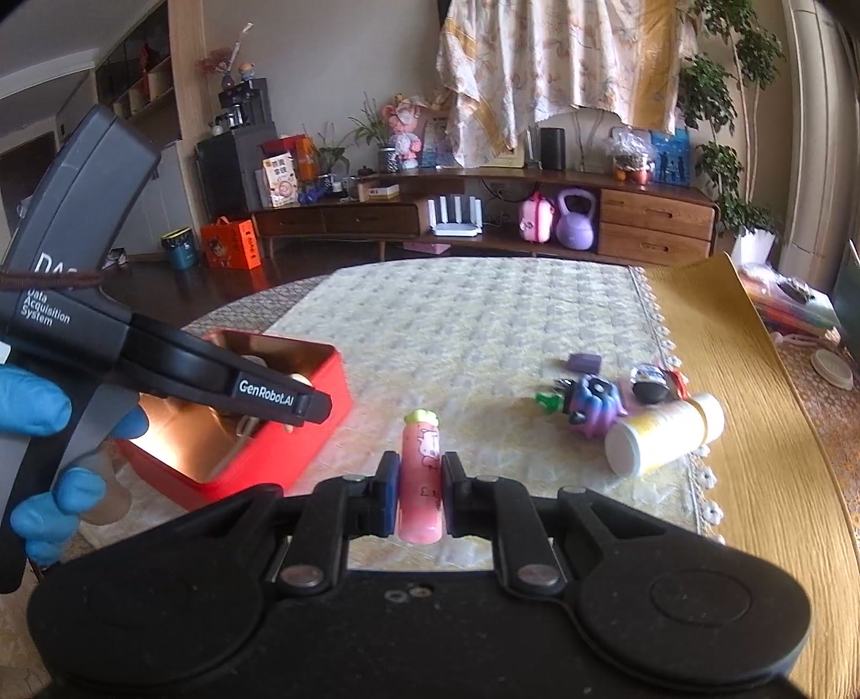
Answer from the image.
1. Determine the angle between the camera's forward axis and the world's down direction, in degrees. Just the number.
58
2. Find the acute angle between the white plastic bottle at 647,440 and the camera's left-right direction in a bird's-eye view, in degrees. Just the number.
10
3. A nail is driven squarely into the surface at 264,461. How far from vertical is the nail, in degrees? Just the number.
89
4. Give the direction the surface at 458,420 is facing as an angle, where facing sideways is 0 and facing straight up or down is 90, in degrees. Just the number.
90
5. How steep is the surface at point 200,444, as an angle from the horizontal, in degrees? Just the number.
2
